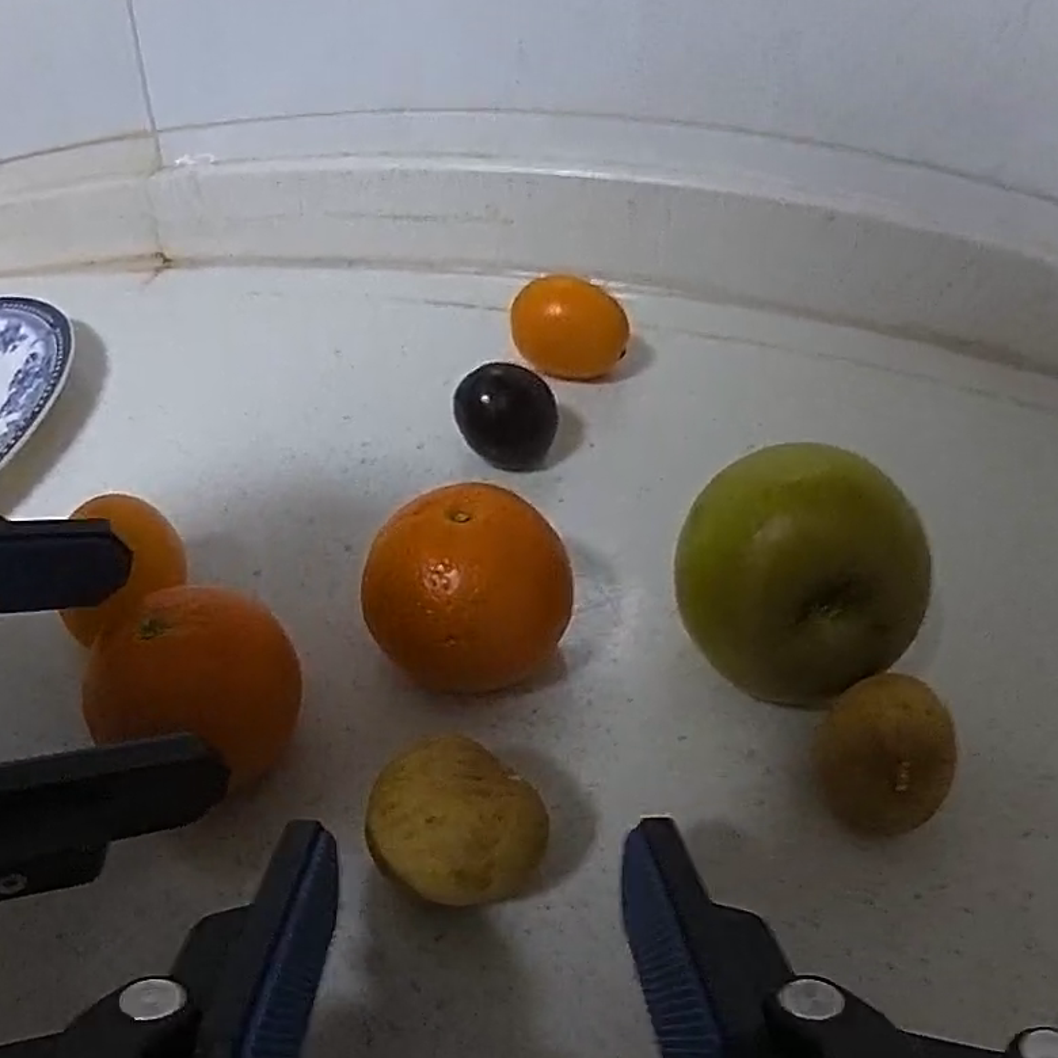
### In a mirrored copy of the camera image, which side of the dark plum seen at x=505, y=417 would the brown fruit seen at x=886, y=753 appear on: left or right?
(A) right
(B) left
B

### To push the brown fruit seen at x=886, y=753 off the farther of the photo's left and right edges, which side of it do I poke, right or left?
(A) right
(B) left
A

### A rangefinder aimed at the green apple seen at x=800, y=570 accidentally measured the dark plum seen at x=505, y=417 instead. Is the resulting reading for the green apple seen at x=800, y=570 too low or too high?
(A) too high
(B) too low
A

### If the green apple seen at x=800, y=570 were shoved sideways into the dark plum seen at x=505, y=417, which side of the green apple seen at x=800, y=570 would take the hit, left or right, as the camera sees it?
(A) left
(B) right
A

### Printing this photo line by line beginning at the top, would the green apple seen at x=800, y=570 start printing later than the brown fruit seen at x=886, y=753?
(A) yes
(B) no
B

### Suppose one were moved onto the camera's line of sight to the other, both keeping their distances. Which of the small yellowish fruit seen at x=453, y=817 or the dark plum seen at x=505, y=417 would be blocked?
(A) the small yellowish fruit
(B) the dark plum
B

